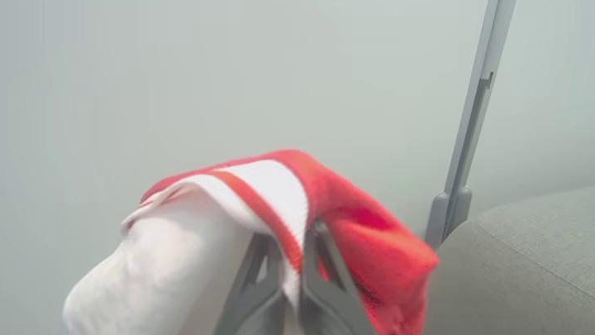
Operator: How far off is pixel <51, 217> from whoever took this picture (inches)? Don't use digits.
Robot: twenty-three inches
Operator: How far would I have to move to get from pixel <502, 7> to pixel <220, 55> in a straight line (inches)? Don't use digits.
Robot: twenty-three inches
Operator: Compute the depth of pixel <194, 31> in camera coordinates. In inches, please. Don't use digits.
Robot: twenty-three inches
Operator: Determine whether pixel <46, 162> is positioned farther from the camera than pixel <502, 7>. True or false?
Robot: false
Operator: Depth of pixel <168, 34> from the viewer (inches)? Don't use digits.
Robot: twenty-three inches
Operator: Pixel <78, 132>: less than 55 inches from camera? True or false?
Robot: true
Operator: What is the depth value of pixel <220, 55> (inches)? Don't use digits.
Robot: twenty-four inches
